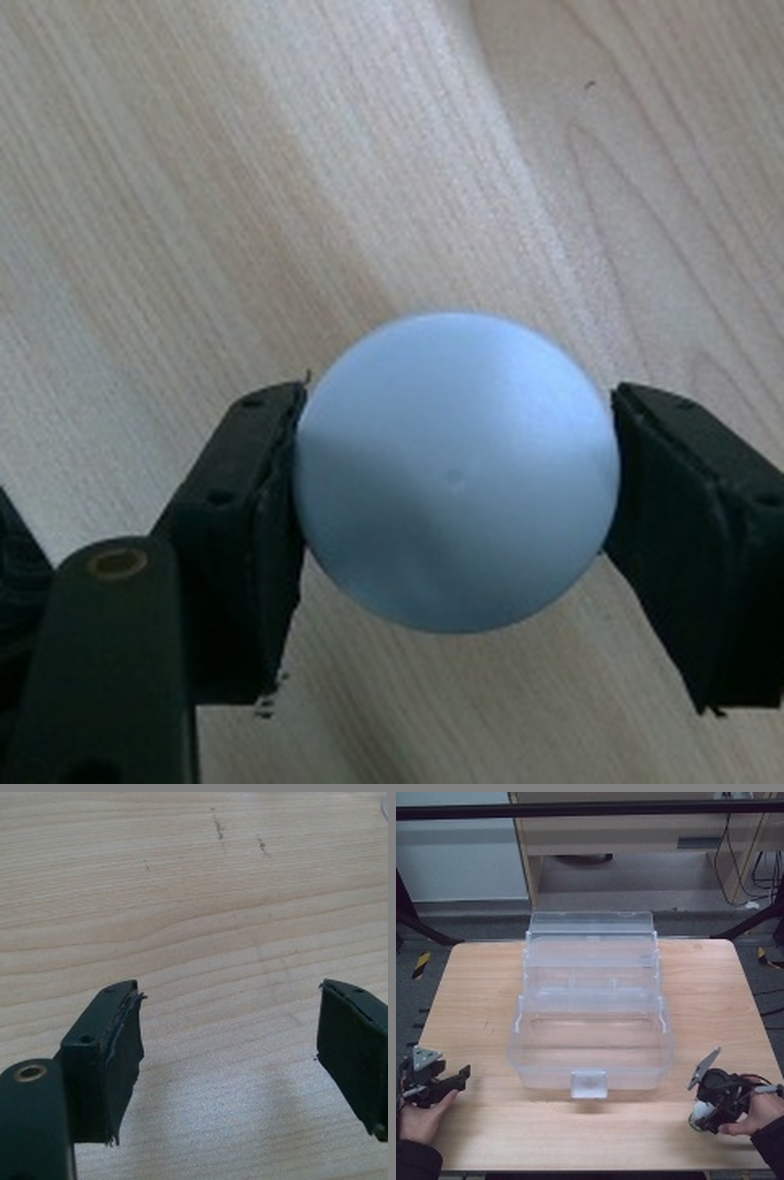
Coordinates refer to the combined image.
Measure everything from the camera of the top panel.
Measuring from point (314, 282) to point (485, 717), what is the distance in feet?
0.307

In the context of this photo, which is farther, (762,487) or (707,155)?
(707,155)

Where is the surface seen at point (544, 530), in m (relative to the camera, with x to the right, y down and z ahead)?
(0.018, 0.016, 0.084)

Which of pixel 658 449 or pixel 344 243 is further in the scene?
pixel 344 243

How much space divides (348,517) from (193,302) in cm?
7.0

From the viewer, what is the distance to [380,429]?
0.085 metres

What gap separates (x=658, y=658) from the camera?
0.142m

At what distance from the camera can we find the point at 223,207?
13.6cm

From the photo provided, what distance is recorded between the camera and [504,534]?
0.273 ft

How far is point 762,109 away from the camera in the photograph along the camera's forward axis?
0.131 meters

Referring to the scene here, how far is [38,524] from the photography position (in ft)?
0.470

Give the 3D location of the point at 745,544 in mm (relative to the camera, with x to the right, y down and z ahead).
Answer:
(35, 15, 69)

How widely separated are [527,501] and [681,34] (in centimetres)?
10.0

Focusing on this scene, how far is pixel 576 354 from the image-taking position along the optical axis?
0.137 m

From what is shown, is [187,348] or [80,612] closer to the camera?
[80,612]

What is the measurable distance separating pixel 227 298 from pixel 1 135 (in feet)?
0.176

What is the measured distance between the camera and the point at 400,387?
0.085m

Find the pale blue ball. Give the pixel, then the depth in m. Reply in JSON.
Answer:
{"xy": [455, 471], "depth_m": 0.083}
